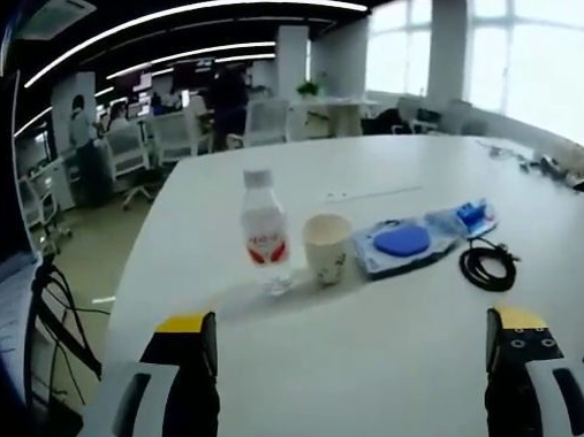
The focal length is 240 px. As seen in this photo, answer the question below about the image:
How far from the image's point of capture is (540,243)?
0.32 metres

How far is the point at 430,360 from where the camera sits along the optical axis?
20.9cm

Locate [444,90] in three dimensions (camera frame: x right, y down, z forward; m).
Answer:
(1.849, -1.656, 2.347)

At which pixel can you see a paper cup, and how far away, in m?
(326, 247), 0.297 m

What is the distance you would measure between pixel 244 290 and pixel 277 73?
19.435 feet

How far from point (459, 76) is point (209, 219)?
122.63 inches

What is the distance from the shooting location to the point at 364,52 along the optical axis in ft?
12.50

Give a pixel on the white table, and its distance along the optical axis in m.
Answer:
(365,340), 0.252 m

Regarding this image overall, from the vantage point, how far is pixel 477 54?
1723 mm

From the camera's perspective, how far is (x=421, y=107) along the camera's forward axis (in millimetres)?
2476

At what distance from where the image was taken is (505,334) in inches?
2.46

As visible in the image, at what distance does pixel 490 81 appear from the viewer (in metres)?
1.71

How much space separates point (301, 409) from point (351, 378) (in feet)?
0.21

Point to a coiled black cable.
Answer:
(487, 266)

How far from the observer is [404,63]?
115.61 inches

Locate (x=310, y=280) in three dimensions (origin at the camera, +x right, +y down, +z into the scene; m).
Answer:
(0.025, 0.090, 0.351)

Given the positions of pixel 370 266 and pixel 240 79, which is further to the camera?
pixel 240 79

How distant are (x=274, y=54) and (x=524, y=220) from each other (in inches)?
251.51

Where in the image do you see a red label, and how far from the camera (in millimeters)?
(262, 237), 274 millimeters

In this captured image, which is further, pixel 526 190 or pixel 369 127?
pixel 369 127

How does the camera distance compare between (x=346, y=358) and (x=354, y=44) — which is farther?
(x=354, y=44)
